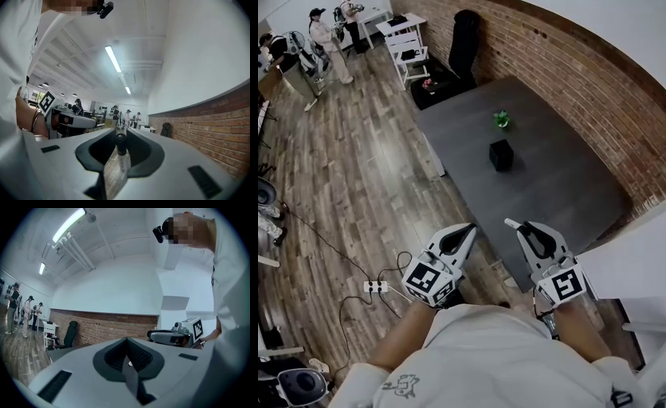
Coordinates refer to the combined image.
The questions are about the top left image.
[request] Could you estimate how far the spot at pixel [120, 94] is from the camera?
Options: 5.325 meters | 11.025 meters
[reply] 5.325 meters
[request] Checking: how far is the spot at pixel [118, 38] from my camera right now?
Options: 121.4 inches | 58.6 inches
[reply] 58.6 inches
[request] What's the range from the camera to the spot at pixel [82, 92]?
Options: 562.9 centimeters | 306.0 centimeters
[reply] 562.9 centimeters
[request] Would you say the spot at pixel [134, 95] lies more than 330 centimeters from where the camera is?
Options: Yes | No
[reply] Yes
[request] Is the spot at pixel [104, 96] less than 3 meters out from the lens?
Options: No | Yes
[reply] No
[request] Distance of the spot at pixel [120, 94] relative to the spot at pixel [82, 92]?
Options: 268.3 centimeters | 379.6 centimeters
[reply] 379.6 centimeters
